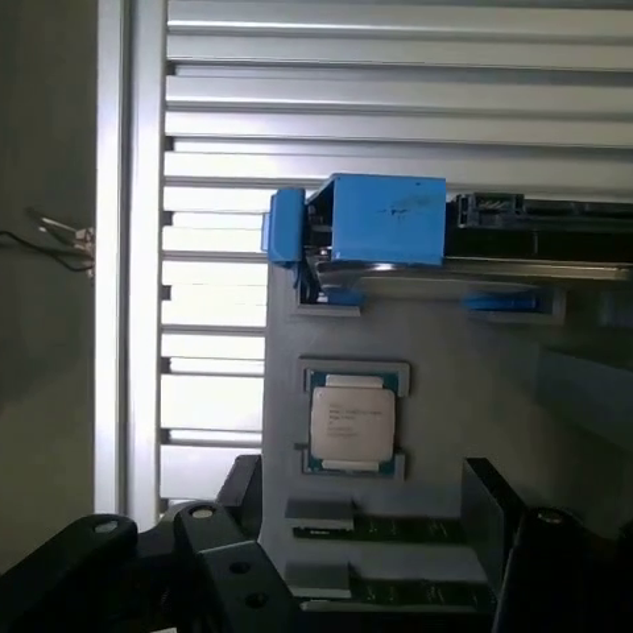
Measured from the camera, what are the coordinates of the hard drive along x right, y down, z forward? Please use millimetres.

51, -22, 124

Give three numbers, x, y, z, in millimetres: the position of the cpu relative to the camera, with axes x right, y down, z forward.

18, 50, 264

